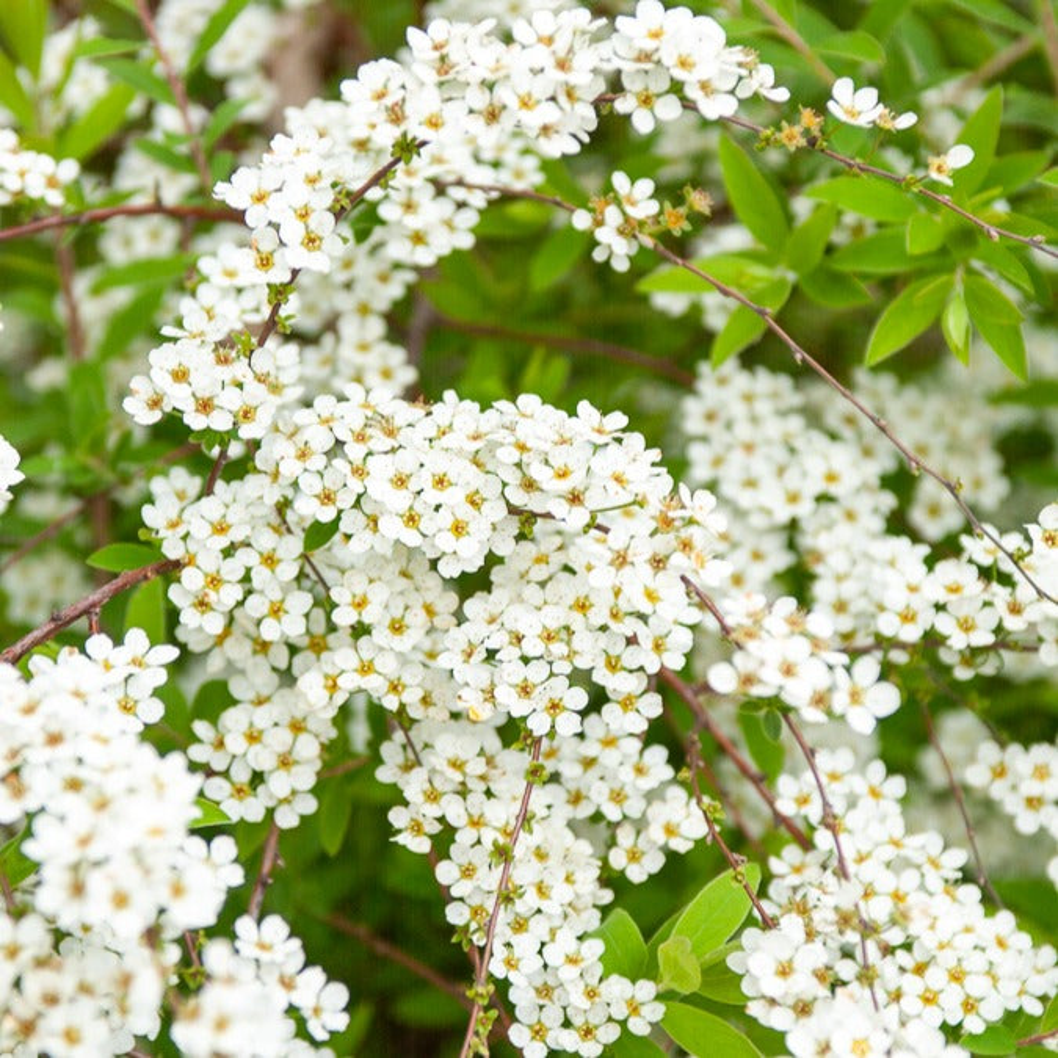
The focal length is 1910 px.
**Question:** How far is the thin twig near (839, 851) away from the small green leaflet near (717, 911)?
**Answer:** That's roughly 2.3 centimeters.

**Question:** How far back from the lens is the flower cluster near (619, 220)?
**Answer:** I'd say 35.1 centimeters.

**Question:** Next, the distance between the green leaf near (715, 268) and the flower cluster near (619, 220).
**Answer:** Looks like 4.0 centimeters.

